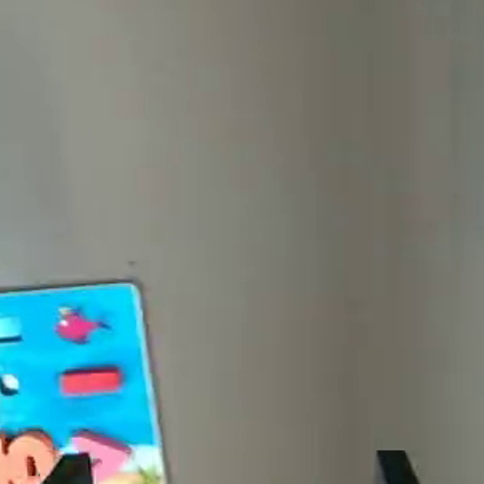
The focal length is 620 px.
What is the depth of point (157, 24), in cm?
31.7
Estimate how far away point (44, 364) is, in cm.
35.0
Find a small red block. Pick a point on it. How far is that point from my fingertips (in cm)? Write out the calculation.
Where the fingertips would meet: at (238, 465), depth ≈ 15.6 cm
Small red block: at (80, 382), depth ≈ 34.7 cm
Ahead = object depth − fingertip depth = 34.7 − 15.6 = 19.1 cm
Right of the fingertips ≈ -9.9 cm
Down from the fingertips ≈ 2.1 cm
Distance = √(ahead² + right² + down²) = √(19.1² + (-9.9)² + 2.1²) = 21.6 cm
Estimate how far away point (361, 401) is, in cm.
35.2
